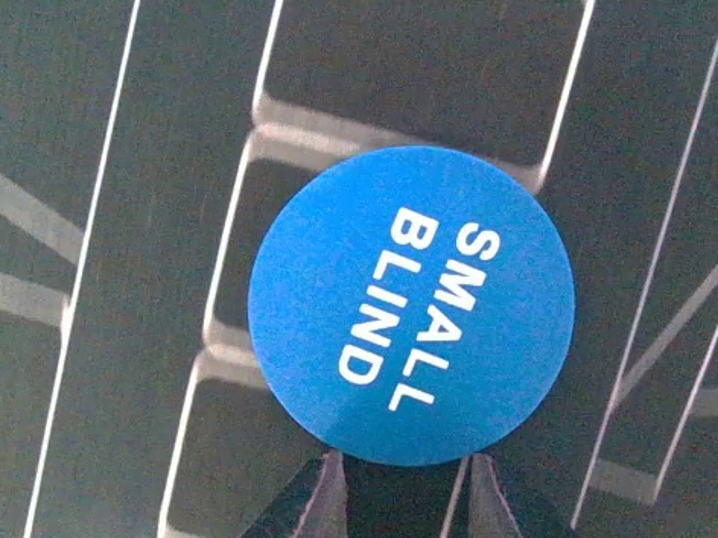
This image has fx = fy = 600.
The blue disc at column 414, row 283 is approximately 4.5 centimeters in width.
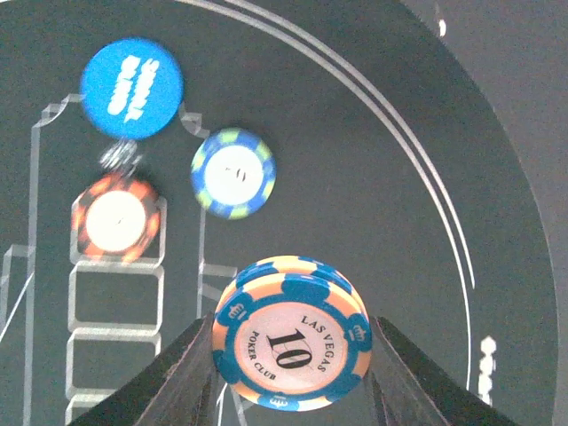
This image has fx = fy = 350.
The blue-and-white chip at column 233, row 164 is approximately 4.1 centimeters in width.
